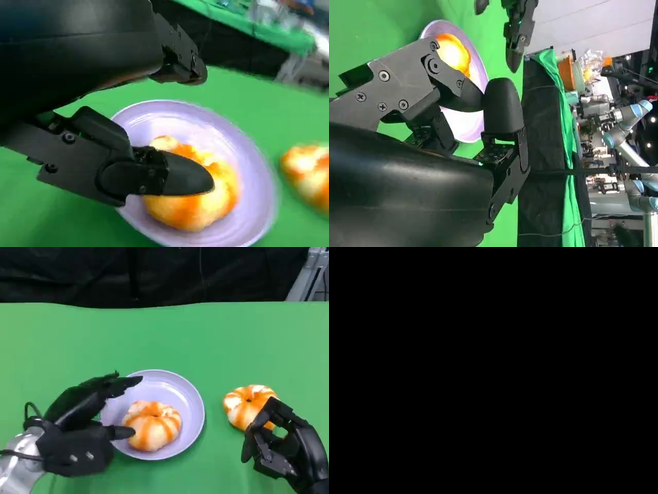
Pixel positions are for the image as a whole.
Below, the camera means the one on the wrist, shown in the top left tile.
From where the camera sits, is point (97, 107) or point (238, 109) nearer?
point (97, 107)

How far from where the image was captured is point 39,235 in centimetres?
15.4

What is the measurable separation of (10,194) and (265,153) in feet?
1.021

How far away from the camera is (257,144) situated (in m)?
0.315

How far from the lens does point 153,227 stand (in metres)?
0.167

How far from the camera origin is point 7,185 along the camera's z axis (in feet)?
0.583

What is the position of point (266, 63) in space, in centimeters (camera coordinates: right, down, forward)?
(42.2, -26.0, 85.9)

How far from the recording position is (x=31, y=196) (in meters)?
0.175

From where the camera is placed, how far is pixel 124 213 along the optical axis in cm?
16.4

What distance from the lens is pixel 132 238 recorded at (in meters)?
0.168

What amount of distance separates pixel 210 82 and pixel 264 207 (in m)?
0.313

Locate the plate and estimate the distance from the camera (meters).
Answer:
(246, 154), 0.275 meters

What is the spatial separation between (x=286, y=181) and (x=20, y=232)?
11.52 inches

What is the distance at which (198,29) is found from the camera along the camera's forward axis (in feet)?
2.550

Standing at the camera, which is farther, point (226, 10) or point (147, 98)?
point (226, 10)

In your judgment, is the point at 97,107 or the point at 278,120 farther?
the point at 278,120

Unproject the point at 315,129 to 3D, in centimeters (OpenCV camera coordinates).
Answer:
(30.0, 1.1, 40.4)

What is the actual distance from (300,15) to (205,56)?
0.465 metres
